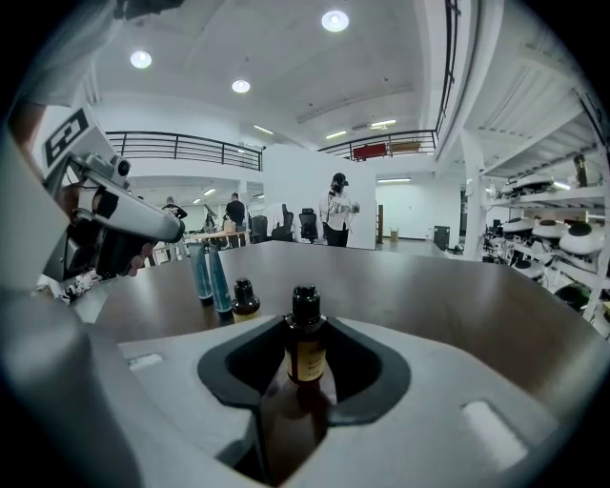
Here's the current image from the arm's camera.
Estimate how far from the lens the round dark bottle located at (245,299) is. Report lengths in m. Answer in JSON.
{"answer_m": 0.13}
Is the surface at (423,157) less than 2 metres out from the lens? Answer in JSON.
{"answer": false}
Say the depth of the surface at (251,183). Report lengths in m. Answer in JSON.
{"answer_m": 4.85}
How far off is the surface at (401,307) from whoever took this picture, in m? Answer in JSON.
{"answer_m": 0.19}
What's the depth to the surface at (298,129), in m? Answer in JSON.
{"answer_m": 6.10}
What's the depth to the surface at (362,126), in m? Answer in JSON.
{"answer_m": 5.71}
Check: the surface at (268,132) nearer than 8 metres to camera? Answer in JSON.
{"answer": true}
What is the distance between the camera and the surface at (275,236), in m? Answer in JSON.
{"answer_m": 2.29}
